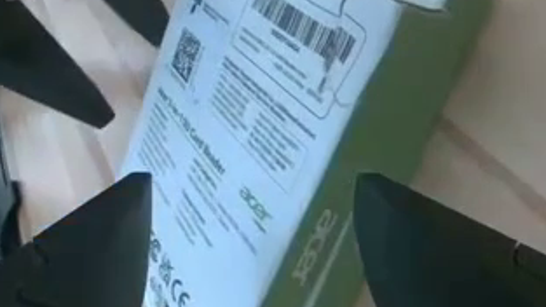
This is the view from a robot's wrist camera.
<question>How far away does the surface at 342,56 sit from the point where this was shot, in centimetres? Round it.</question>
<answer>approx. 11 cm</answer>
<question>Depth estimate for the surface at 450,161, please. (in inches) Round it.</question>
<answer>approx. 5 in</answer>
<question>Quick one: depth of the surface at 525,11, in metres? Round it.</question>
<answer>approx. 0.11 m</answer>
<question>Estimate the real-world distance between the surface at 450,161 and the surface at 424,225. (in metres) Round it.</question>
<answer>approx. 0.04 m</answer>
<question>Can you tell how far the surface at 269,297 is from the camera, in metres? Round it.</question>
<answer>approx. 0.13 m</answer>
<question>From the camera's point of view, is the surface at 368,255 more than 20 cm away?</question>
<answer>no</answer>
